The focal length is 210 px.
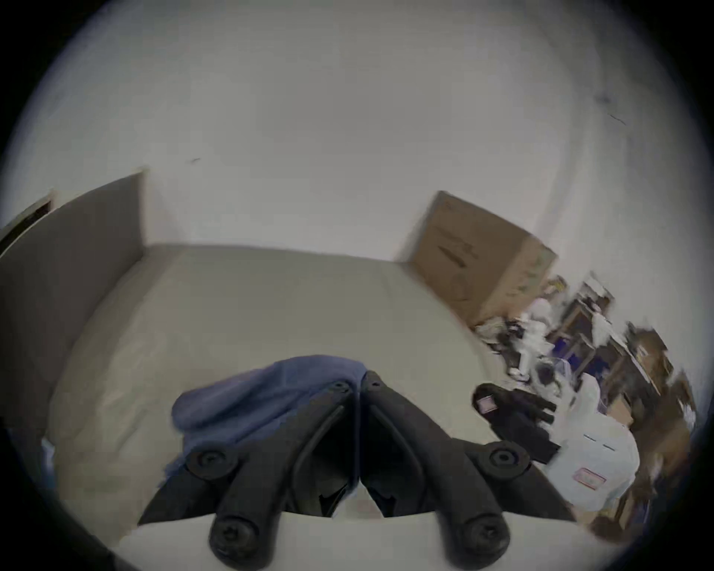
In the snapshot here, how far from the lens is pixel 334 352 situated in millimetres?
556

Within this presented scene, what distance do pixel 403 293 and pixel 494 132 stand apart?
1170 mm

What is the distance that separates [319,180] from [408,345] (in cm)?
76.9

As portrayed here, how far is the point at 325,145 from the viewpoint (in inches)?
30.44

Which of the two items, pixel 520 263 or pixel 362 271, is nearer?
pixel 520 263

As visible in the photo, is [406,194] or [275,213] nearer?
[275,213]

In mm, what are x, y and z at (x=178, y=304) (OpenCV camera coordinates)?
(-555, 55, 502)

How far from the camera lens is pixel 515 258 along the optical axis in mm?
679

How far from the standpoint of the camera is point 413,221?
1139 mm

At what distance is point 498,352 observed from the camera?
0.752 metres

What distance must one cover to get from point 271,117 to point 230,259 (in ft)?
2.053

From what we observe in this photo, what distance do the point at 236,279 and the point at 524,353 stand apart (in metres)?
1.162

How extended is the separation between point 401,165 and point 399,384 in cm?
95.8

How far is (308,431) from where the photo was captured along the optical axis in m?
0.061

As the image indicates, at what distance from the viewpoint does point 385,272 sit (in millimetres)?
1089

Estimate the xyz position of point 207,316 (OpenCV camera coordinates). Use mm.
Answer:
(-435, 87, 511)

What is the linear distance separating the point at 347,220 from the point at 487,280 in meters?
0.708

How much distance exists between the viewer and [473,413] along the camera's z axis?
1.549 ft

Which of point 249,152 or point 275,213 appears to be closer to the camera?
point 249,152

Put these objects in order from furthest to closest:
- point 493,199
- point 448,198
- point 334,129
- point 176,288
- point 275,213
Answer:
point 493,199, point 448,198, point 275,213, point 334,129, point 176,288

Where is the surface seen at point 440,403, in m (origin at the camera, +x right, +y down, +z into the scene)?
(0.224, 0.315, 0.488)

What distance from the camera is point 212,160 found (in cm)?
64.3

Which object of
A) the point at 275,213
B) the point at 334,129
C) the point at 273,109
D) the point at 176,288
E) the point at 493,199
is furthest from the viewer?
the point at 493,199
